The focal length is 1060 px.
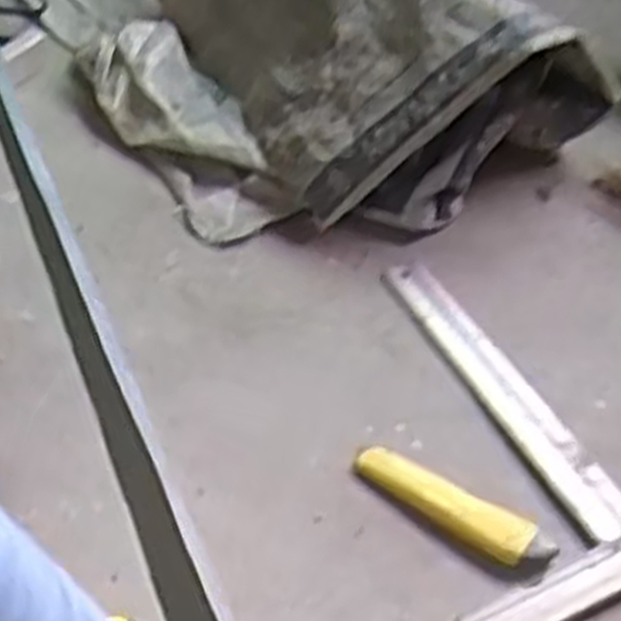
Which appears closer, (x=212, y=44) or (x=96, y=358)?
(x=96, y=358)

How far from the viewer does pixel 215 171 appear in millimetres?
1035

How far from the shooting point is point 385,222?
1000 mm

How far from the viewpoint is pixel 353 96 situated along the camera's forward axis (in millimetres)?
1005

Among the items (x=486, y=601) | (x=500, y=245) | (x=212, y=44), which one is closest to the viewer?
(x=486, y=601)

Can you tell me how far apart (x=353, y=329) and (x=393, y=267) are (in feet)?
0.26

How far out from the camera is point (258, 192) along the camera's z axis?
1025mm

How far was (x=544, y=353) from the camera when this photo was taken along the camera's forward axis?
88.9 cm

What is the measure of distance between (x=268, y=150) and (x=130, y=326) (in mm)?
231

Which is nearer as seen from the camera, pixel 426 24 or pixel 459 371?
pixel 459 371

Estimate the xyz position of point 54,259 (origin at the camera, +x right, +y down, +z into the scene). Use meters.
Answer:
(-0.194, -0.039, 0.807)

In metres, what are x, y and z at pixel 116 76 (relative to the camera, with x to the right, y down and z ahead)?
(-0.207, -0.249, 1.115)

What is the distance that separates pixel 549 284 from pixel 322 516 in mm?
313

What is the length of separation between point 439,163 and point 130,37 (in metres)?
0.40

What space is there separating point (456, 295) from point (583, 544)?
0.26 meters

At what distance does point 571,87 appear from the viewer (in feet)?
3.44

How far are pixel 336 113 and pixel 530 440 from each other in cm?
36.9

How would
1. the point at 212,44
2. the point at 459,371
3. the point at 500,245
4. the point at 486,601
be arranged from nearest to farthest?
the point at 486,601, the point at 459,371, the point at 500,245, the point at 212,44

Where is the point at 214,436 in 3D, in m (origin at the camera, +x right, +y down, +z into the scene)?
(-0.076, 0.098, 0.845)

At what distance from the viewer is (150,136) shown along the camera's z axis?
3.544ft

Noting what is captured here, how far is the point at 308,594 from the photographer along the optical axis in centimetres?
73.7

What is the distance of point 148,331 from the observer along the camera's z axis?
91.8 cm
